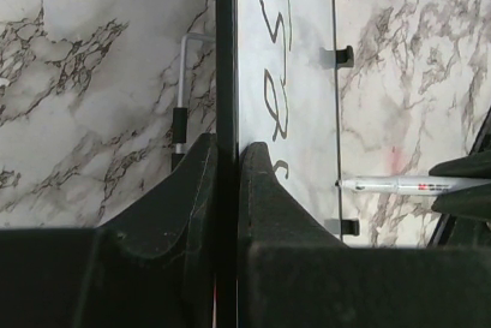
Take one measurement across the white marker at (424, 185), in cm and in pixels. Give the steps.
True span ≈ 6.6 cm
Edges: (341, 185), (478, 185)
Span in the image = 478 - 341 = 137 px
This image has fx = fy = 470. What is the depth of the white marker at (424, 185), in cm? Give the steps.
Distance = focal length × true span / span in the image = 470 × 6.6 / 137 = 22.6 cm
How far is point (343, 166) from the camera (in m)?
0.443
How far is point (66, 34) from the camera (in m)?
0.307
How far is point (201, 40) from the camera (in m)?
0.363
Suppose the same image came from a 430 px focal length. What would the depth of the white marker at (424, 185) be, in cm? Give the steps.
Distance = focal length × true span / span in the image = 430 × 6.6 / 137 = 20.7 cm
